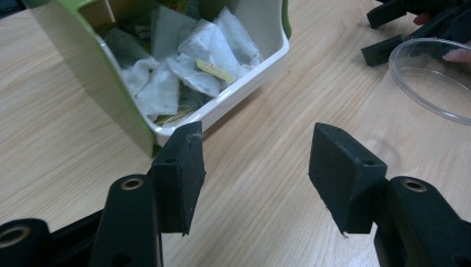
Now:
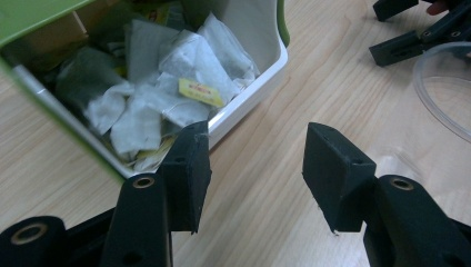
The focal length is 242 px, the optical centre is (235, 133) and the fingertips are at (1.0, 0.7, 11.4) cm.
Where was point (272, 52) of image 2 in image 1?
[276, 43]
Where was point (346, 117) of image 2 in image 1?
[337, 107]
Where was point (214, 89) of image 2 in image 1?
[225, 70]
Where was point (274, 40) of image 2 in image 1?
[278, 33]
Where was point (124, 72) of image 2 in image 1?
[149, 51]
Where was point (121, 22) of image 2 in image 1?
[147, 9]
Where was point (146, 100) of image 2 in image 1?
[170, 70]
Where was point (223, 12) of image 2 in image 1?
[236, 7]
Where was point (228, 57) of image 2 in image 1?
[237, 45]
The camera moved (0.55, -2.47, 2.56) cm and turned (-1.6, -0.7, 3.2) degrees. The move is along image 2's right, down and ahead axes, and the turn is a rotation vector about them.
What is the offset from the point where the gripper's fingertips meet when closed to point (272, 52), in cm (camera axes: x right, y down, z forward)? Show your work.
Match in image 1: (276, 43)
Lens distortion: small
With the camera's turn undone = (276, 43) rotated by (1.6, 0.7, -3.2) degrees = (274, 33)
Shift in y = 33 - 52 = -19 px
Pixels from centre = 33 - 133 = -100 px
Depth = (focal length * move down - pixels from centre * move ahead) / shift = (242 * (-2.47) - (-100) * 2.56) / (-19) = (-597.74 - (-256)) / (-19) = -341.74 / (-19) = 18.0 cm
Right of the camera = (x - centre x) * depth / focal length = (272 - 235) * 18.0 / 242 = 2.8 cm
Down from the camera = (y - centre y) * depth / focal length = (52 - 133) * 18.0 / 242 = -6.0 cm
From the fingertips = (right, down, depth) - fingertips = (2.8, -6.0, 18.0) - (1.0, 0.7, 11.4) = (1.8, -6.7, 6.6) cm
Between the fingers? no
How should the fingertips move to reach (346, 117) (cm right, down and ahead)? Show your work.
Match in image 1: (337, 107)
Lens distortion: small
With the camera's turn undone = (337, 107) rotated by (1.6, 0.7, -3.2) degrees = (339, 94)
Shift in y = 94 - 117 = -23 px
Pixels from centre = 94 - 133 = -39 px
Depth = (focal length * move down - pixels from centre * move ahead) / shift = (242 * (-2.47) - (-39) * 2.56) / (-23) = (-597.74 - (-99.84)) / (-23) = -497.9 / (-23) = 21.6 cm
Right of the camera = (x - centre x) * depth / focal length = (346 - 235) * 21.6 / 242 = 9.9 cm
Down from the camera = (y - centre y) * depth / focal length = (117 - 133) * 21.6 / 242 = -1.4 cm
From the fingertips = (right, down, depth) - fingertips = (9.9, -1.4, 21.6) - (1.0, 0.7, 11.4) = (8.9, -2.1, 10.2) cm
Between the fingers? no
